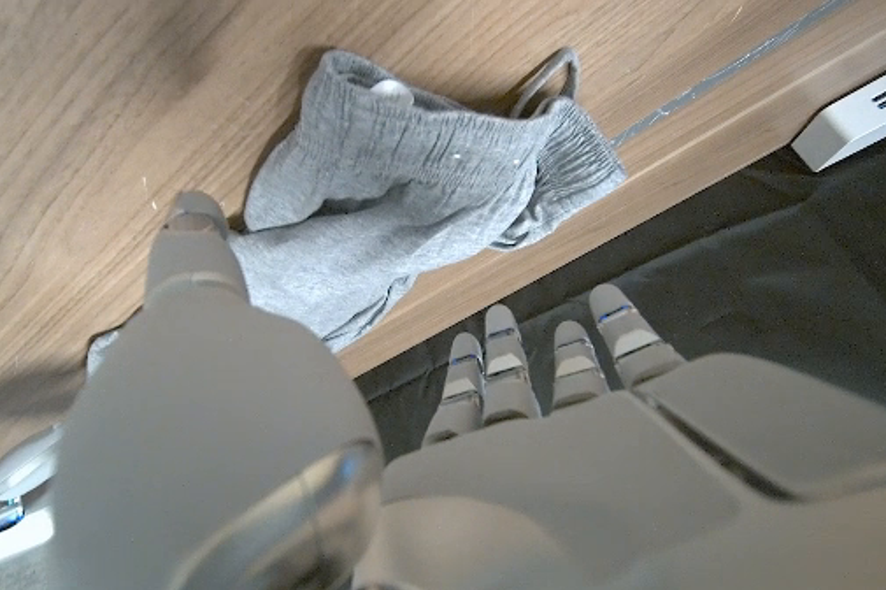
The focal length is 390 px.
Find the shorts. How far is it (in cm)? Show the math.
Location: (413, 181)
Endpoints: (344, 52), (458, 260)
Size in the image = √((458 - 344)² + (260 - 52)²) = 237 px
Real size ≈ 13.2 cm
Distance = focal length × real size / size in the image = 390 × 13.2 / 237 = 21.7 cm
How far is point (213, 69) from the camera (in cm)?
16.8
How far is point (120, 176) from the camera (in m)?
0.196
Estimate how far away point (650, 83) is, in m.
0.284
